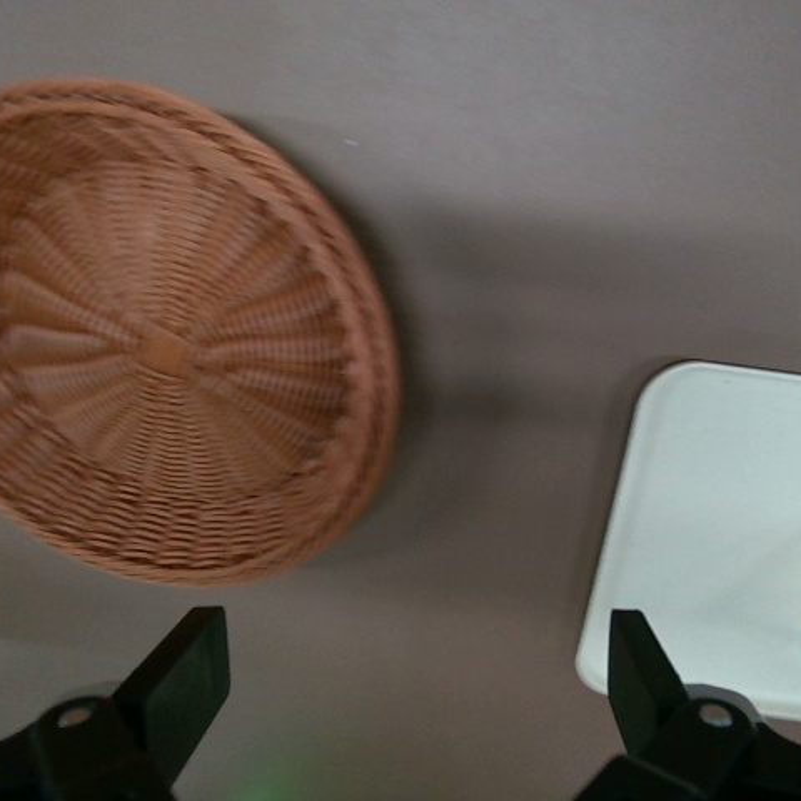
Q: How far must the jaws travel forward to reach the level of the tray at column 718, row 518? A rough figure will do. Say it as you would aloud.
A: Ten inches
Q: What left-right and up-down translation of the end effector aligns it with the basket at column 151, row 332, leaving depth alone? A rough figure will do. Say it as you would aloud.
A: Seven inches left, then two inches up
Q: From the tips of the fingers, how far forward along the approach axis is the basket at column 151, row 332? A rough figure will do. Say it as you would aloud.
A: Ten inches
